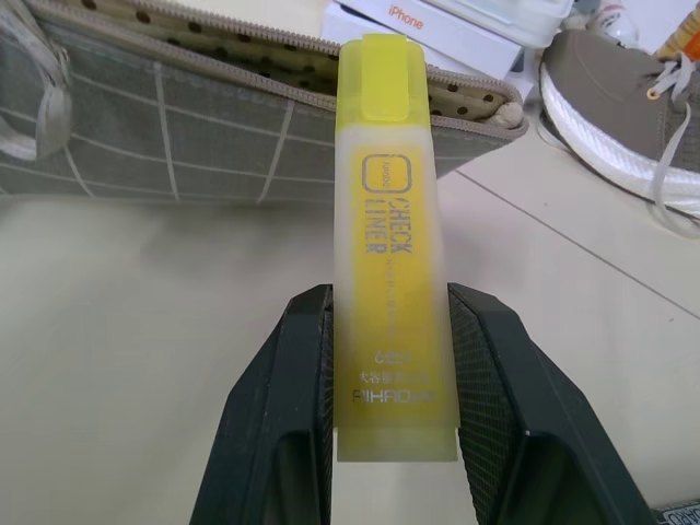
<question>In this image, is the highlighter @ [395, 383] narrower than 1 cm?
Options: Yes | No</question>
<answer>No</answer>
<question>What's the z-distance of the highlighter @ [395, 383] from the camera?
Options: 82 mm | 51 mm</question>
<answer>82 mm</answer>
